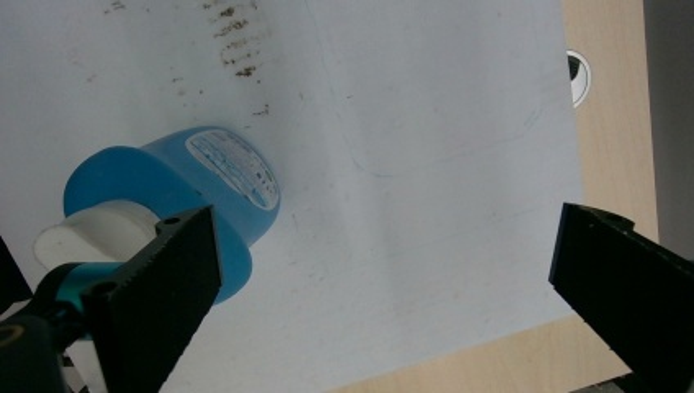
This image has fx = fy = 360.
- Pick the farther one: point x=167, y=102 or point x=586, y=184.
= point x=586, y=184
- Measure how much further back point x=531, y=333 is relative to point x=403, y=61. Answer in mm. A rough figure will do. Number only.
= 91
- I'd like the distance from the camera to point x=144, y=195. Answer in mm. A rough figure will do. Number only.
= 139
- Compute the depth of point x=113, y=28 in camera coordinates. Answer in mm. A rough figure will do. Number only.
= 270
- How far off is point x=352, y=126 from whoever took this picture? Answer in mm. A rough figure will do. Number only.
= 301
